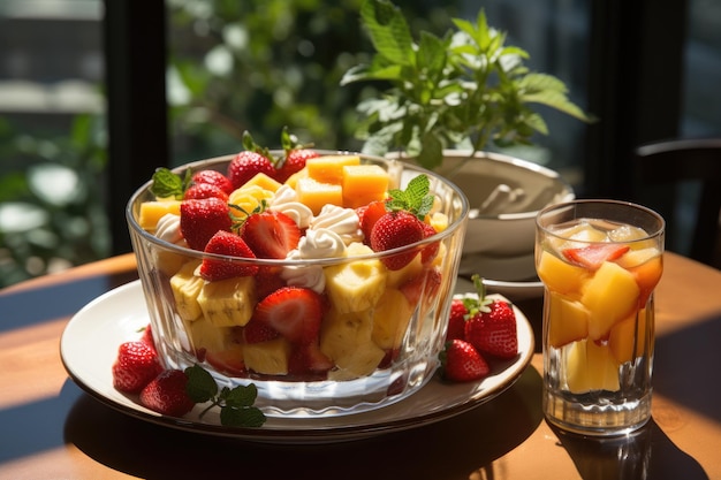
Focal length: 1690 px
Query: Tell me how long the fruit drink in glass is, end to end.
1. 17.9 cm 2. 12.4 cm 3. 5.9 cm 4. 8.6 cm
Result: 2.
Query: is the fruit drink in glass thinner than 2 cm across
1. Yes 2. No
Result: 2.
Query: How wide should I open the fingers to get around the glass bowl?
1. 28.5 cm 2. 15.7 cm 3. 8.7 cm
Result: 2.
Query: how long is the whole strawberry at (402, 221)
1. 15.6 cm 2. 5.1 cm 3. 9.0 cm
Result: 2.
